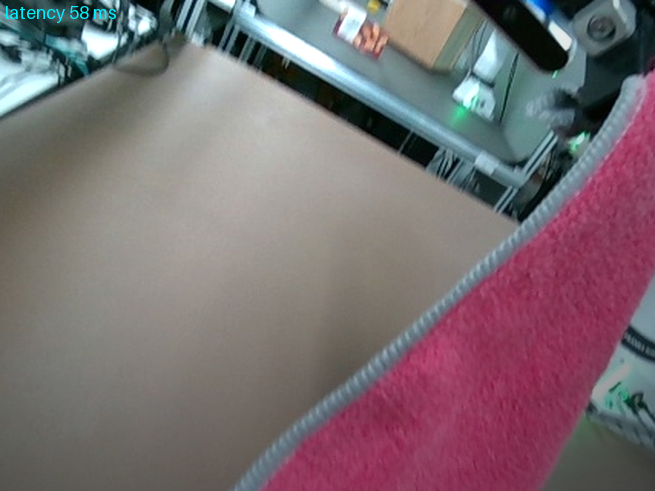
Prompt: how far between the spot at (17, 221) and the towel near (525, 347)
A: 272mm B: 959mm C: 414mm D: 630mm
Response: D

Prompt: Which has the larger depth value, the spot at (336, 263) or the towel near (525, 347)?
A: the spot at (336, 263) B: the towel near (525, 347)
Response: A

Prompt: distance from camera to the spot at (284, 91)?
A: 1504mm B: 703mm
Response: A

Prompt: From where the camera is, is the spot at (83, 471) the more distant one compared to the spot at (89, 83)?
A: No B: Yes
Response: A

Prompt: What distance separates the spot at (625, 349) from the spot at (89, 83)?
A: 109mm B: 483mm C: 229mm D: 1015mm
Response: D

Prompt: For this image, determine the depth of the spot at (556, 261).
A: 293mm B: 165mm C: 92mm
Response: B

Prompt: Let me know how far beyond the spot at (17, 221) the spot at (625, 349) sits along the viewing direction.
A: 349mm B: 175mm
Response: A

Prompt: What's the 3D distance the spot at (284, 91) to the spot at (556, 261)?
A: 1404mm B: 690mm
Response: A

